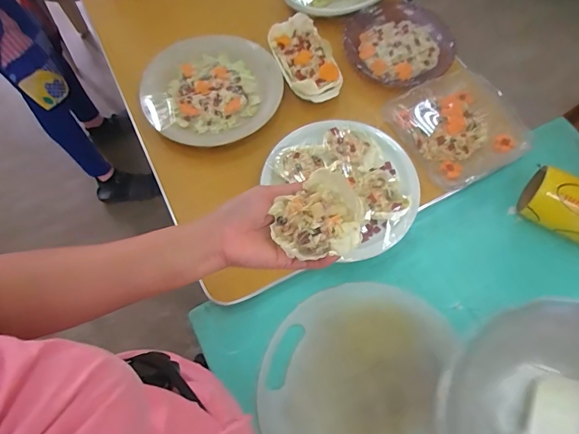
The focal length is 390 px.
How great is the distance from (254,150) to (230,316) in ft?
0.928

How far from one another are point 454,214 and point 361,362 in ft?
0.964

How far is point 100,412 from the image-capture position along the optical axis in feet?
0.689

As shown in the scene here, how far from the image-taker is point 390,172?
2.070 feet

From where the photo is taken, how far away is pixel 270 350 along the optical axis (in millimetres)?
572

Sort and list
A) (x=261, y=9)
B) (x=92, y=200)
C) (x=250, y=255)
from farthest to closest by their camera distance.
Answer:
(x=92, y=200), (x=261, y=9), (x=250, y=255)

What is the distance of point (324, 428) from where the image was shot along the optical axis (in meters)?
0.523

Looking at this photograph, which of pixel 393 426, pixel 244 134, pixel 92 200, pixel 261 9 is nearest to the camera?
pixel 393 426

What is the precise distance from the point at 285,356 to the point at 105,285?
0.305m

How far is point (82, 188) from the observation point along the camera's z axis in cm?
176.2

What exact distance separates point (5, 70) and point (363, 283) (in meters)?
1.173

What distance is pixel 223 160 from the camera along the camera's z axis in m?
0.687

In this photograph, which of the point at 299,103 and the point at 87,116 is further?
the point at 87,116

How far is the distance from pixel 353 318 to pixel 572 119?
27.81 inches

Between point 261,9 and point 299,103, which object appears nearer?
point 299,103

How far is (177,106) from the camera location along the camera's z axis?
71.5cm

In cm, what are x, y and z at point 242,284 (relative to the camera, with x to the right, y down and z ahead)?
(-6.8, 9.9, 57.4)

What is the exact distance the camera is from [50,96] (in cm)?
119.2

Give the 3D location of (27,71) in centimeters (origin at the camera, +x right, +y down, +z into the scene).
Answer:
(-74.2, -41.3, 115.6)

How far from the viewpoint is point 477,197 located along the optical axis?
25.50 inches

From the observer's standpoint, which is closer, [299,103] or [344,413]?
[344,413]

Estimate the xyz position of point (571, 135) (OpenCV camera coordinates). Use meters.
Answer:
(0.528, -0.153, 0.687)

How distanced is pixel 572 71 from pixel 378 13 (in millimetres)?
1828
